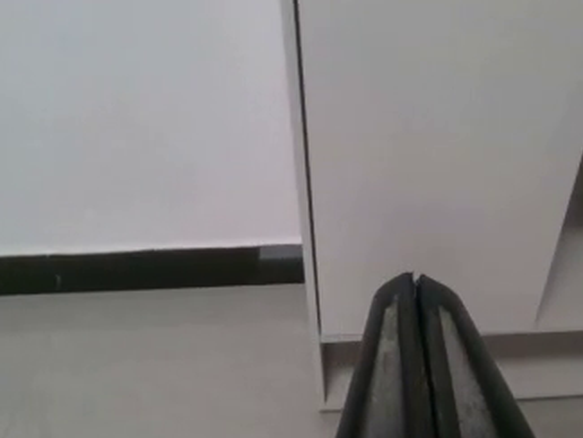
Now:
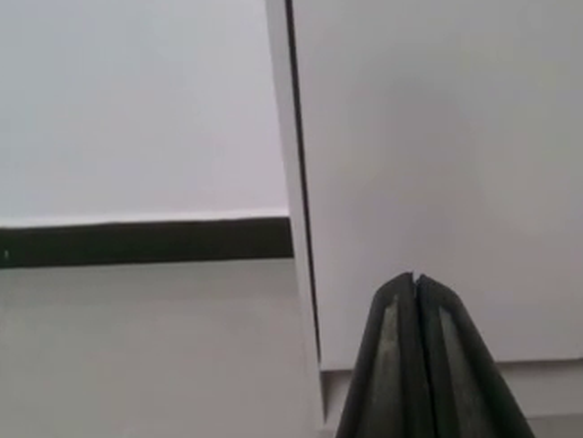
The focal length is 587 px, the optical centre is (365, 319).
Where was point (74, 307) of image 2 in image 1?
[113, 322]
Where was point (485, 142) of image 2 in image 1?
[438, 138]
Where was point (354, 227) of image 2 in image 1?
[348, 207]
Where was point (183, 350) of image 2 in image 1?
[206, 354]
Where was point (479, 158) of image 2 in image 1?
[436, 151]
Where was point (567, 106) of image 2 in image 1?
[493, 111]
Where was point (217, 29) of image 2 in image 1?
[242, 90]
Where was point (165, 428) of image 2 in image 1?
[191, 413]
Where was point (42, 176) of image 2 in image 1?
[95, 211]
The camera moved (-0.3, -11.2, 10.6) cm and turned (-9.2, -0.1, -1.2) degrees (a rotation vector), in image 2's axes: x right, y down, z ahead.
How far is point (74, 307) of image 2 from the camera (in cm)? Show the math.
In image 1: (113, 322)
Lens distortion: small
Corrected for the turn = (113, 322) rotated by (9.2, 0.1, 1.2) degrees = (112, 222)
Disparity in y = 222 - 307 = -85 px
Pixels from centre = 222 - 319 = -97 px
Depth = (focal length * move down - pixels from centre * move ahead) / disparity = (587 * (-11.2) - (-97) * 10.6) / (-85) = (-6574.4 - (-1028.2)) / (-85) = -5546.2 / (-85) = 65.2 cm
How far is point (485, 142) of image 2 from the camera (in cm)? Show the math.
In image 1: (438, 138)
Lens distortion: small
Corrected for the turn = (438, 138) rotated by (9.2, 0.1, 1.2) degrees = (449, 30)
Disparity in y = 30 - 142 = -112 px
Pixels from centre = 30 - 319 = -289 px
Depth = (focal length * move down - pixels from centre * move ahead) / disparity = (587 * (-11.2) - (-289) * 10.6) / (-112) = (-6574.4 - (-3063.4)) / (-112) = -3511 / (-112) = 31.3 cm
